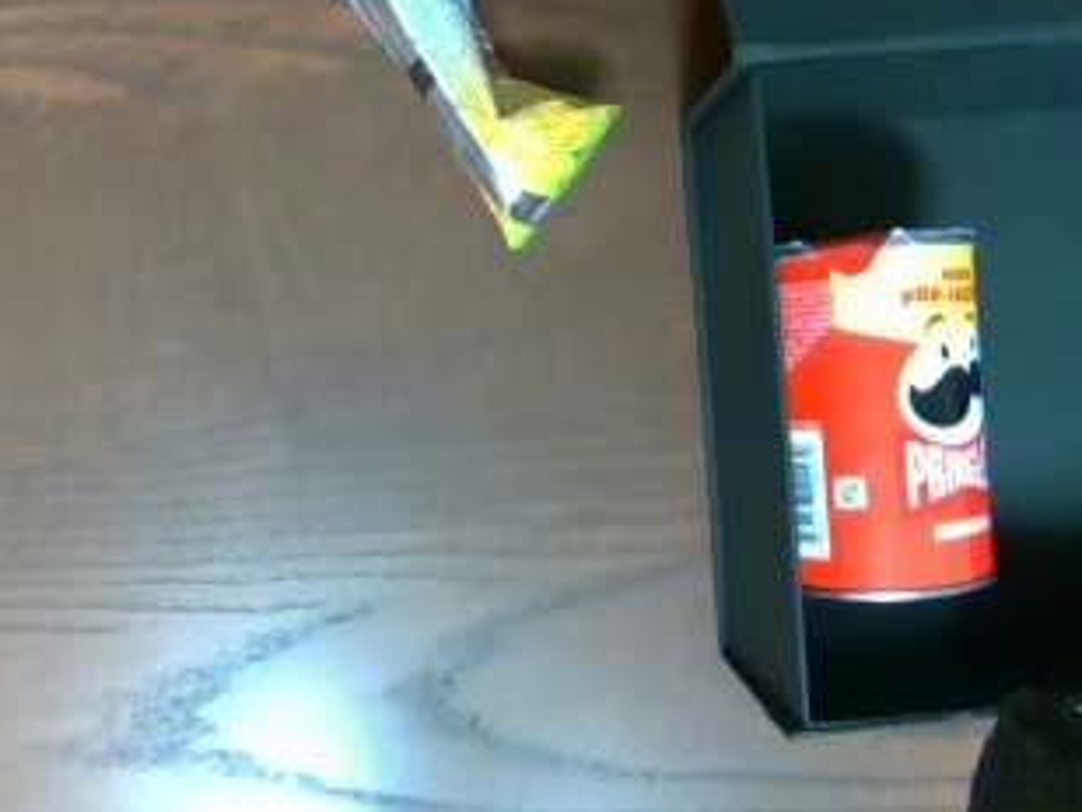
The red can has a width of 0.05 metres.
The true length of the red can, not its pixel size, is 0.10 metres.
The camera's distance to the red can comes out to 0.31 metres.
